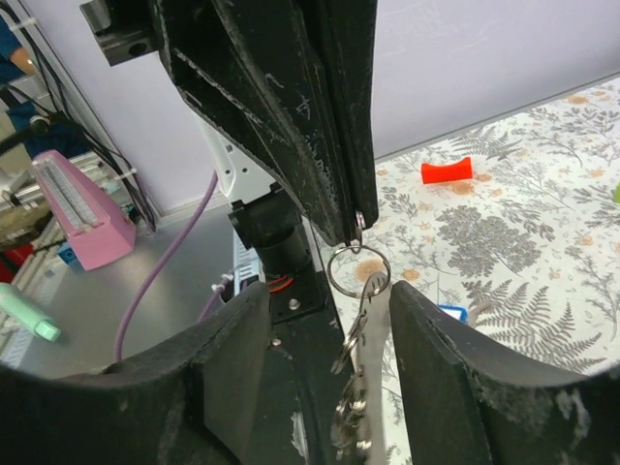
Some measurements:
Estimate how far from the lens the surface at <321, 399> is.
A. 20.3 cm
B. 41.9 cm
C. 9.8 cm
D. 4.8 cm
B.
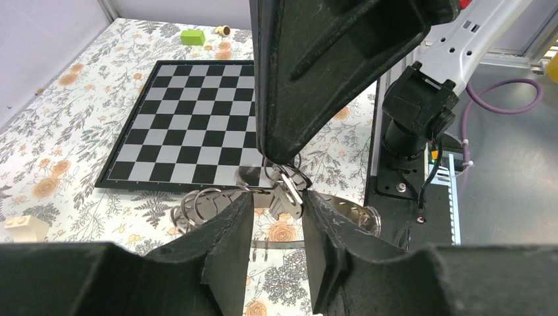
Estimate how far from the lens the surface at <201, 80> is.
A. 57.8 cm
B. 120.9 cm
A.
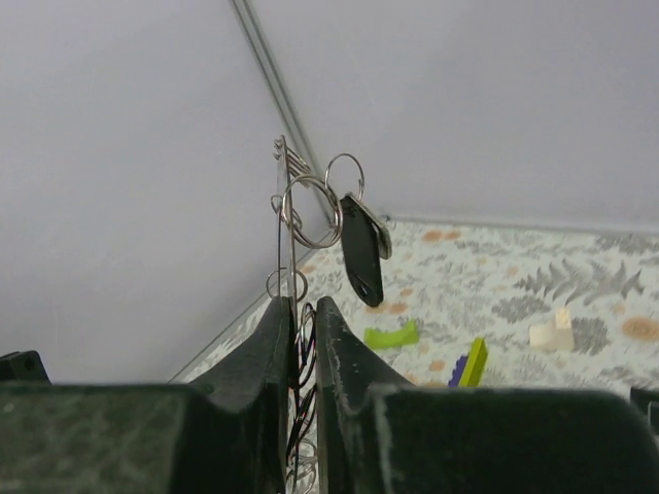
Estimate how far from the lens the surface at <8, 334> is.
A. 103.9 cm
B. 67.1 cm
B.
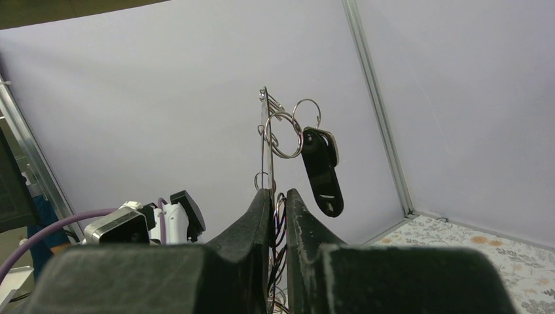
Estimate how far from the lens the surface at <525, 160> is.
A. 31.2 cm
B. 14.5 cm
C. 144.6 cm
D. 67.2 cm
D.
